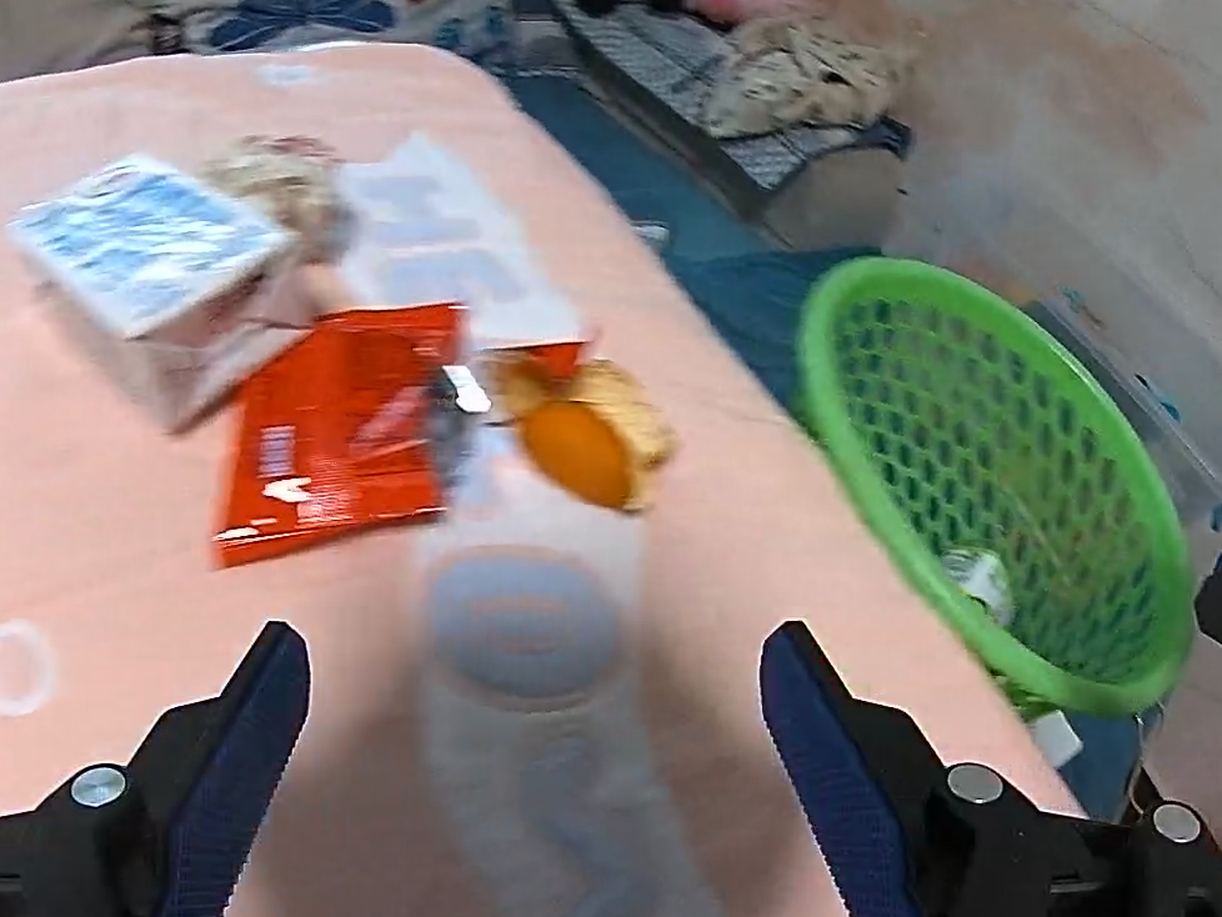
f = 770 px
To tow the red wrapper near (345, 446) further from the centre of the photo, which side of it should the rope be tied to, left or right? left
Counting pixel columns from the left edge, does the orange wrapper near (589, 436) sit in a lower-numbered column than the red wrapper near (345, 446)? no
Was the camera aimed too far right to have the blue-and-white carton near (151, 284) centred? yes
